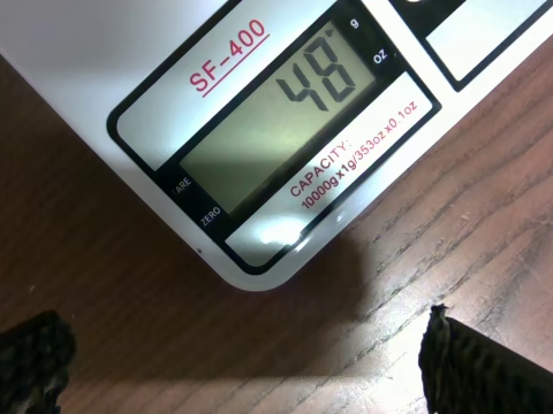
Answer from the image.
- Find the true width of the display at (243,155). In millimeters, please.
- About 19 mm across.
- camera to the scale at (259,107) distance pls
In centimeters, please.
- About 9.4 cm from the camera.
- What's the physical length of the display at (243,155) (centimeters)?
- close to 5.1 cm
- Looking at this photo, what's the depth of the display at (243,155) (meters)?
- Estimated at 0.095 m.
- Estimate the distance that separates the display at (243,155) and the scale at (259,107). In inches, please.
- 0.5 in or so.
